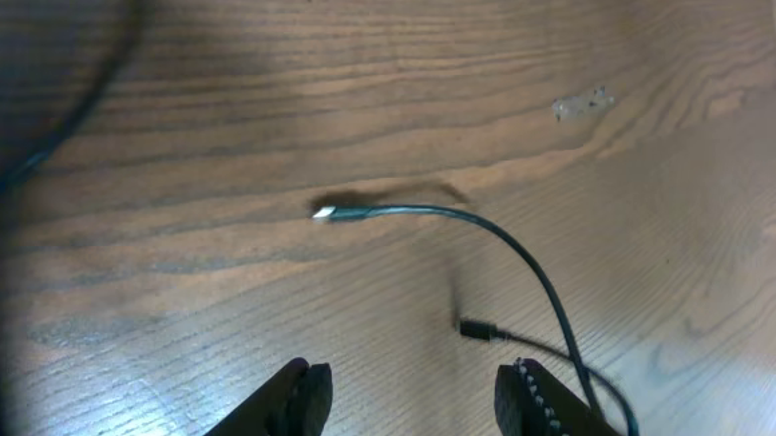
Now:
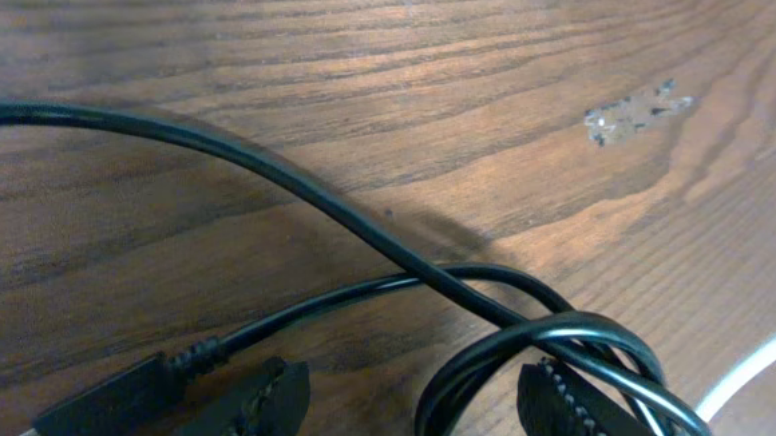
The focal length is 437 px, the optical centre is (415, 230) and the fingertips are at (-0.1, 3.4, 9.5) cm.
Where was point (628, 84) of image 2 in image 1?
[580, 86]
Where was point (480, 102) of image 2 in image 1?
[504, 89]
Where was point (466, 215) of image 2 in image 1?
[490, 147]
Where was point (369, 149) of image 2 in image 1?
[456, 108]
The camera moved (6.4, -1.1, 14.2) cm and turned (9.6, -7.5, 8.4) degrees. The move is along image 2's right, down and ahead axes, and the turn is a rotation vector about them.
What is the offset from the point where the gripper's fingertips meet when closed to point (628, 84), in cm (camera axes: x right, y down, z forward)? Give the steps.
Match in image 1: (580, 86)
Lens distortion: small
With the camera's turn undone = (580, 86) rotated by (-9.6, 7.5, -8.4) degrees = (621, 131)
Disparity in y = 131 - 84 = 47 px
Pixels from centre = 131 - 230 = -99 px
Depth = (focal length * move down - pixels from centre * move ahead) / disparity = (437 * (-1.1) - (-99) * 14.2) / 47 = (-480.7 - (-1405.8)) / 47 = 925.1 / 47 = 19.7 cm
Right of the camera ~ 9.8 cm
Down from the camera ~ -6.7 cm
Offset = (right, down, depth) - fingertips = (9.8, -6.7, 19.7) - (-0.1, 3.4, 9.5) = (9.9, -10.1, 10.2) cm
Is that point where the fingertips would close? no
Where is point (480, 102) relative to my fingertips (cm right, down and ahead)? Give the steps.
Match in image 1: (504, 89)
Lens distortion: small
With the camera's turn undone = (504, 89) rotated by (-9.6, 7.5, -8.4) degrees = (544, 148)
Disparity in x = 544 - 480 = 64 px
Pixels from centre = 544 - 415 = 129 px
Depth = (focal length * move right - pixels from centre * move ahead) / disparity = (437 * 6.4 - 129 * 14.2) / 64 = (2796.8 - 1831.8) / 64 = 965 / 64 = 15.1 cm
Right of the camera = (x - centre x) * depth / focal length = (480 - 415) * 15.1 / 437 = 2.2 cm
Down from the camera = (y - centre y) * depth / focal length = (102 - 230) * 15.1 / 437 = -4.4 cm
Offset = (right, down, depth) - fingertips = (2.2, -4.4, 15.1) - (-0.1, 3.4, 9.5) = (2.3, -7.8, 5.6) cm
Is that point where the fingertips would close? no
